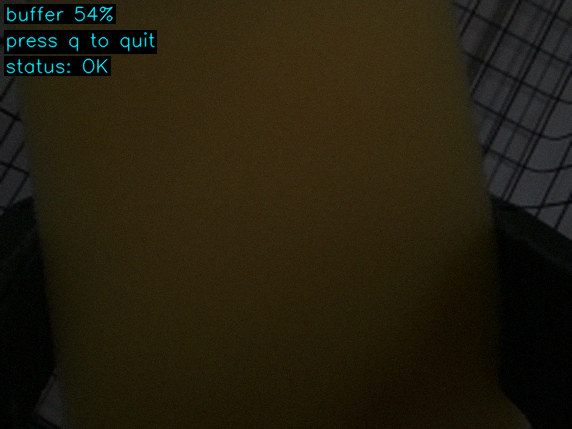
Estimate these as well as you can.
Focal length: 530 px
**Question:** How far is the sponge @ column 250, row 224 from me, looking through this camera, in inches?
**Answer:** 3.0

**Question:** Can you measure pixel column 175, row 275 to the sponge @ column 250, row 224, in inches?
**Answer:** 0.5

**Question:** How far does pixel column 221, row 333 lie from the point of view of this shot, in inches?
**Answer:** 3.0

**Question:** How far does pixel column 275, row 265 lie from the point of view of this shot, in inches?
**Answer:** 3.0

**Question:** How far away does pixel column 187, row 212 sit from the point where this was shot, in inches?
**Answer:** 2.9

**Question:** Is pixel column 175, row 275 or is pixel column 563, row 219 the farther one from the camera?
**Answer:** pixel column 563, row 219

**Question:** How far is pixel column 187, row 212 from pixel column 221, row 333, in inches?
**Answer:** 0.7

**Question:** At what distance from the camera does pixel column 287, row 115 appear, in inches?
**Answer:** 3.0

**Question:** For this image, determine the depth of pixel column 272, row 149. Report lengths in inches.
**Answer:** 3.0

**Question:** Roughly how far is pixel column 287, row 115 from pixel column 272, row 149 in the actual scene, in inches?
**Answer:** 0.2

